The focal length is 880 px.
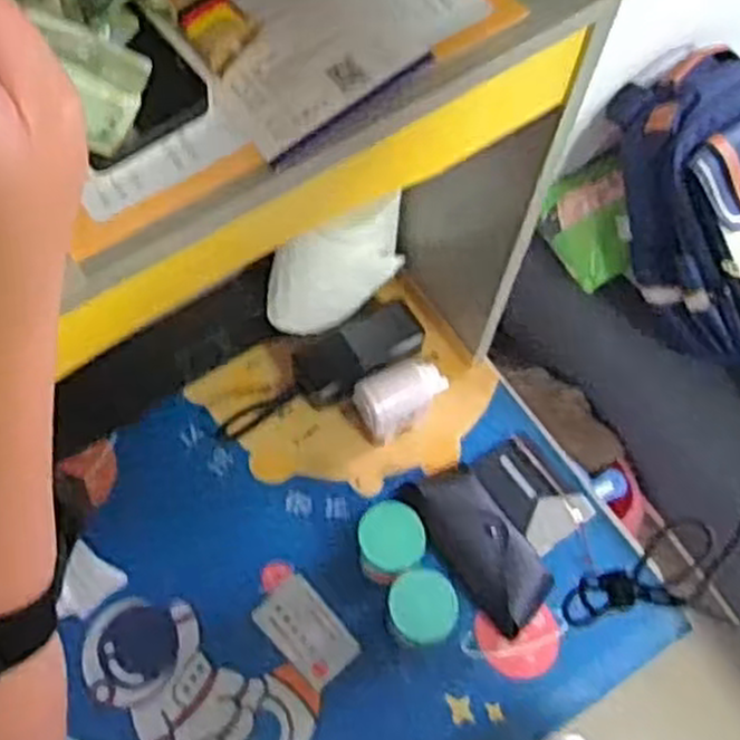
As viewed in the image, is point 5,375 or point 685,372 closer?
point 5,375

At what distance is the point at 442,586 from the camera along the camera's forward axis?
753mm

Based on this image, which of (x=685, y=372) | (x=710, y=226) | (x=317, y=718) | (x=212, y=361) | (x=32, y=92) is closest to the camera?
(x=32, y=92)

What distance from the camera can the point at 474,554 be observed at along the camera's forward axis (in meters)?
0.830

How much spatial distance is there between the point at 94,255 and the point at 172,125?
7.7 cm

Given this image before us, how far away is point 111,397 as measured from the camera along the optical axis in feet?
2.831

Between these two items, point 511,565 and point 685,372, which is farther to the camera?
point 685,372

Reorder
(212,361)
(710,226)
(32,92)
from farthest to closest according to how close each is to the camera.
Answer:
(710,226) → (212,361) → (32,92)

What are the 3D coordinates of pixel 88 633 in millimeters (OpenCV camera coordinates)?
(-254, 234, 803)

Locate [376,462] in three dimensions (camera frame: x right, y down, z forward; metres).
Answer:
(0.004, 0.090, 0.890)

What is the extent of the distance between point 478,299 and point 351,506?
0.237 m

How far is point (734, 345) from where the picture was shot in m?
1.171

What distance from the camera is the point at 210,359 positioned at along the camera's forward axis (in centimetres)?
87.9

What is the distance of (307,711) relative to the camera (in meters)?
0.799

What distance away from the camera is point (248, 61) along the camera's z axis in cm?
41.6

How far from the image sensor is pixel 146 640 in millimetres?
813

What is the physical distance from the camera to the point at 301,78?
41.4 cm

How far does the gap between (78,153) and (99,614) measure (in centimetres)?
63.5

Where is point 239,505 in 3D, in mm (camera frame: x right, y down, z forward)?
(-128, 129, 865)

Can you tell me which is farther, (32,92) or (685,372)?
(685,372)

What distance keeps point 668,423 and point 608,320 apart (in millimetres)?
170

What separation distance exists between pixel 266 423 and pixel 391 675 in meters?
0.257

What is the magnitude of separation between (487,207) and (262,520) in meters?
0.370
